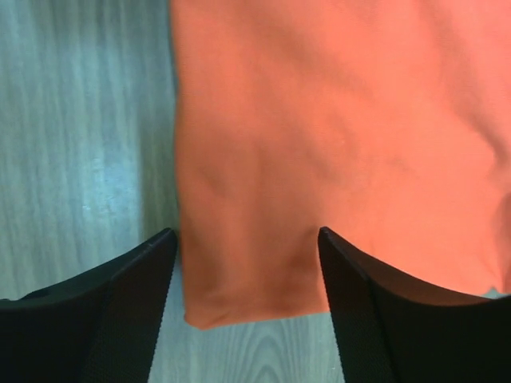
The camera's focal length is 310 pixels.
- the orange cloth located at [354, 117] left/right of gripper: right
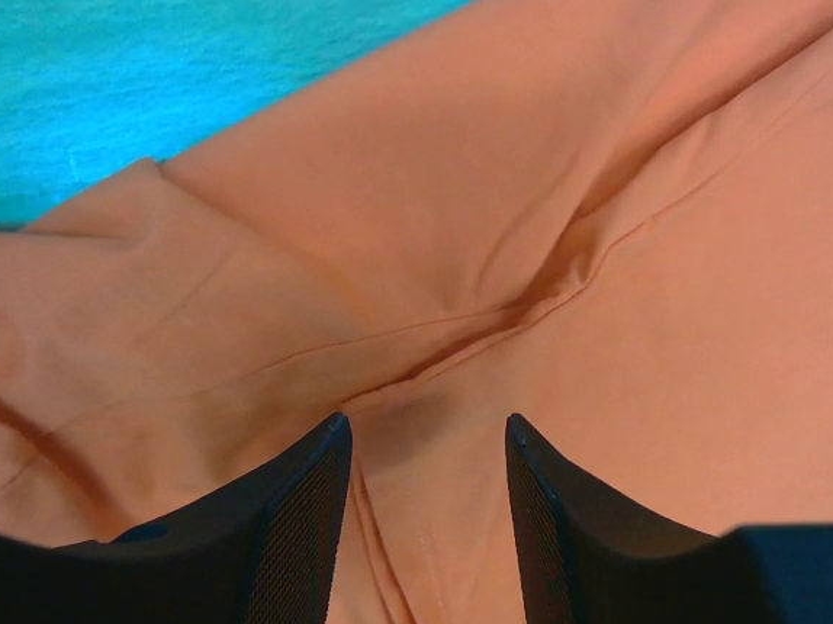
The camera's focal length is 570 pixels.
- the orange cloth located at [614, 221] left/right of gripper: right
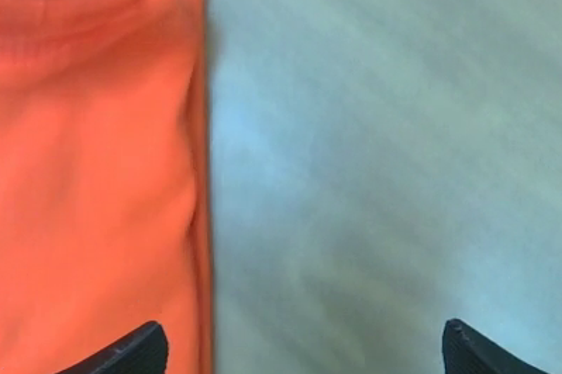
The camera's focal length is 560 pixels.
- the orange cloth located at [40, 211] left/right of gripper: left
